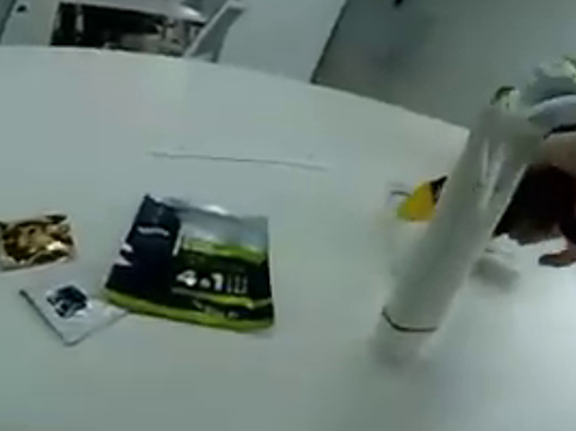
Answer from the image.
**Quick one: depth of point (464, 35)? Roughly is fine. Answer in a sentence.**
From the viewpoint of this photo, point (464, 35) is 285 cm away.

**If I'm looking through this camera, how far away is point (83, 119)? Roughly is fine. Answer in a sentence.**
The estimated depth of point (83, 119) from the camera is 54 cm.

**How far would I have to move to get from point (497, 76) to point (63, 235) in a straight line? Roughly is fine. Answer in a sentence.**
Point (497, 76) and point (63, 235) sit about 292 cm from each other.

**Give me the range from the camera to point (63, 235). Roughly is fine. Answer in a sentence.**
Looking through the camera, point (63, 235) is about 32 cm away.

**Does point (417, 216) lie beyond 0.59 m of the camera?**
no

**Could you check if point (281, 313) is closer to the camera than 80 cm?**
yes

